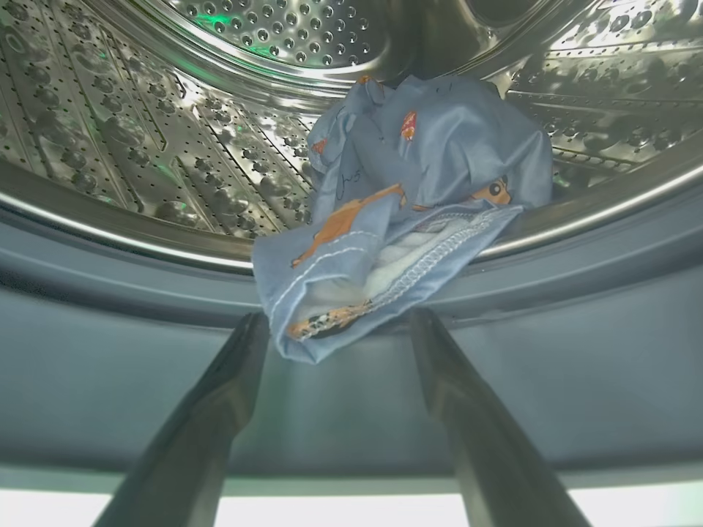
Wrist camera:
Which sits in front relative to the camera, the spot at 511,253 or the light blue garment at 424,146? the spot at 511,253
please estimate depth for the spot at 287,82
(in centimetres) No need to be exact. 35 centimetres
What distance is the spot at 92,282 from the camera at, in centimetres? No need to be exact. 13 centimetres
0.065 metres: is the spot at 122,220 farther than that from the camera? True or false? true
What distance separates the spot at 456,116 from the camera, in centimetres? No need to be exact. 20 centimetres
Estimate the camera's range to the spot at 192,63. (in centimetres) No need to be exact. 31 centimetres
